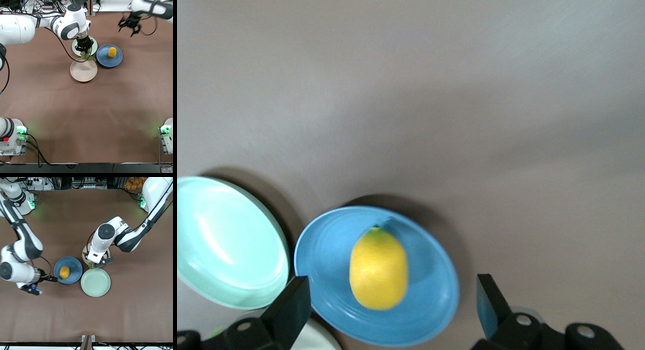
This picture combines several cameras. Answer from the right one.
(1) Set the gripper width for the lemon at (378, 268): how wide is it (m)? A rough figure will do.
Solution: Around 0.06 metres
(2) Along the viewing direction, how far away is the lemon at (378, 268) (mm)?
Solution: Around 286 millimetres
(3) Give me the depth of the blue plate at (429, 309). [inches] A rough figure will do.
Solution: Around 13 inches
